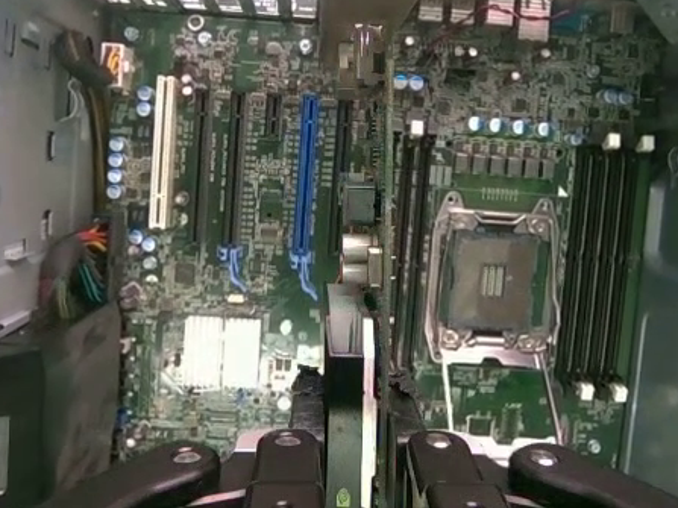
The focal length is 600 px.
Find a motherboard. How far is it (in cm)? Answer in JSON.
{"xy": [249, 159], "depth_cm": 34.9}
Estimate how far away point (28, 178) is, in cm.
26.9
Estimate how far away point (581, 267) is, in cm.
35.7
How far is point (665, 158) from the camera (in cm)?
34.4
